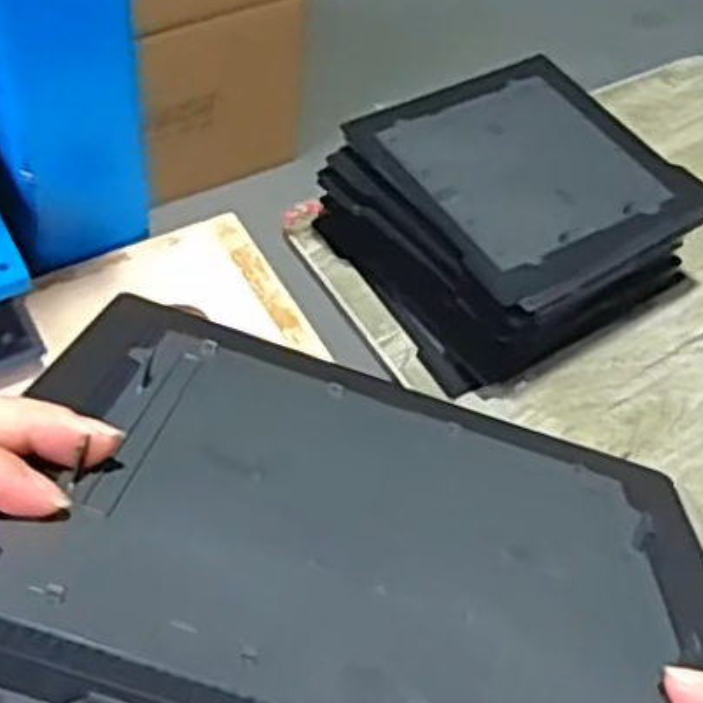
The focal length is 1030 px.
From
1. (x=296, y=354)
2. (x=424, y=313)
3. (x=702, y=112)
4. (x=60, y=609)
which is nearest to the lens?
(x=60, y=609)

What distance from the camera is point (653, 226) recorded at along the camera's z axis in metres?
0.834

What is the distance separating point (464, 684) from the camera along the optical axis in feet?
0.872

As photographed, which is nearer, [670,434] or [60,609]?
[60,609]

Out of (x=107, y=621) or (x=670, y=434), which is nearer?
(x=107, y=621)

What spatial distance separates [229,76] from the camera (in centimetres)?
169.3

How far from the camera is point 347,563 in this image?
0.982 ft

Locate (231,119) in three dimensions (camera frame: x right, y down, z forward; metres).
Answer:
(-0.205, -0.397, 1.745)

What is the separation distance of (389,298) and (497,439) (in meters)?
0.499

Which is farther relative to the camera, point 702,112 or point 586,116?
point 702,112

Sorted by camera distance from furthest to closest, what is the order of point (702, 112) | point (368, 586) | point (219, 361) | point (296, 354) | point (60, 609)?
1. point (702, 112)
2. point (296, 354)
3. point (219, 361)
4. point (368, 586)
5. point (60, 609)

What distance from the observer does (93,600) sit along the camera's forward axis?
0.249m

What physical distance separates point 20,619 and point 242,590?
0.192 ft

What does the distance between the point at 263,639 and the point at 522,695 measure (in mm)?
69

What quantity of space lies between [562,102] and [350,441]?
0.642 meters

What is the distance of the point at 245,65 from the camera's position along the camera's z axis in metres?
1.694

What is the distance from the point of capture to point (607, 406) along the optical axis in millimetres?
864

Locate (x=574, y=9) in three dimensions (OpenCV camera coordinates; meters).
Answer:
(0.556, -0.855, 2.556)

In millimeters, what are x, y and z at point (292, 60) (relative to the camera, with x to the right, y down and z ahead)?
(-98, -485, 1696)

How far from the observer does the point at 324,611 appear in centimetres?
27.5

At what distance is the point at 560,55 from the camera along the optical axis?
248.0cm

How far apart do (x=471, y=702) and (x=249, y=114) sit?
157.7 cm
